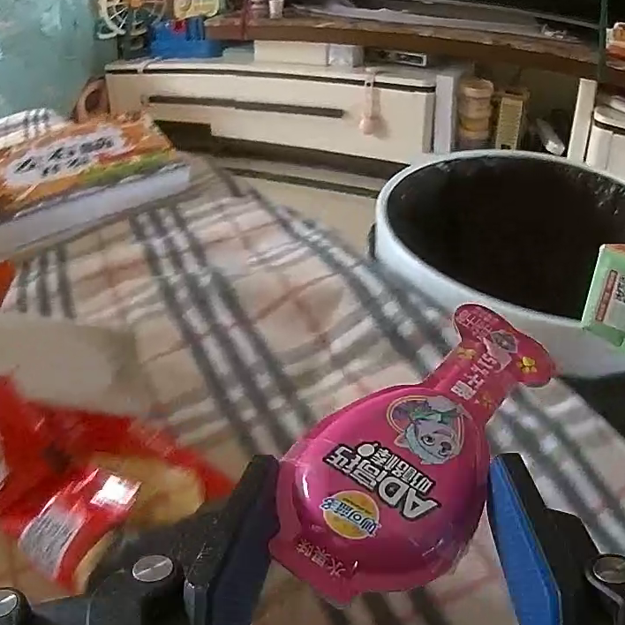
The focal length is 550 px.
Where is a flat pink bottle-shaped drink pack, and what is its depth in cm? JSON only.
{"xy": [400, 464], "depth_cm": 11.1}
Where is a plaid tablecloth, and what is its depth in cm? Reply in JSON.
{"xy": [250, 297], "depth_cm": 25.2}
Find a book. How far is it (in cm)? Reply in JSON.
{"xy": [73, 182], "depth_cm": 32.8}
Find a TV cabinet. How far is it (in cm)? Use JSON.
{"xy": [320, 94], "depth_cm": 138.0}
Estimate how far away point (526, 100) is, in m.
1.292
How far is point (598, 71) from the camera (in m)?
1.130
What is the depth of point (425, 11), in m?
1.323
